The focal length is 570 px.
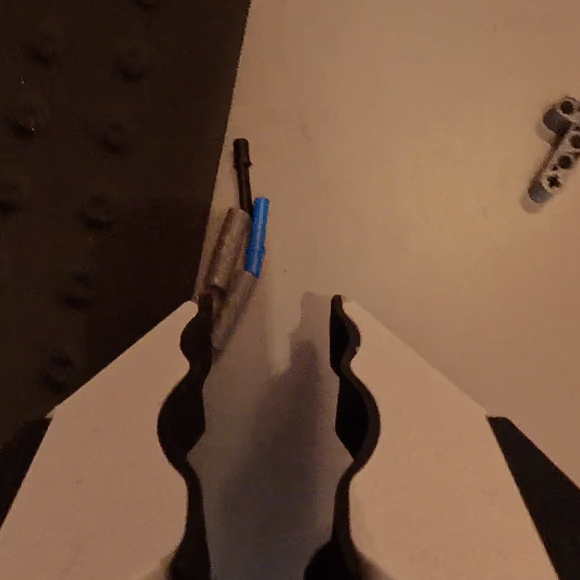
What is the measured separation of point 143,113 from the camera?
0.527ft

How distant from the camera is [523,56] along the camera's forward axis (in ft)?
0.653

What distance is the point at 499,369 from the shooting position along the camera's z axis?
0.560 feet

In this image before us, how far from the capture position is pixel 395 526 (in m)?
0.072

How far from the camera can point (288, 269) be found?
0.569 feet

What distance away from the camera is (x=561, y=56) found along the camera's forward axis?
20.0cm

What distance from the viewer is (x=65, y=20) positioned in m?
0.165

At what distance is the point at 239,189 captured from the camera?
0.575 ft
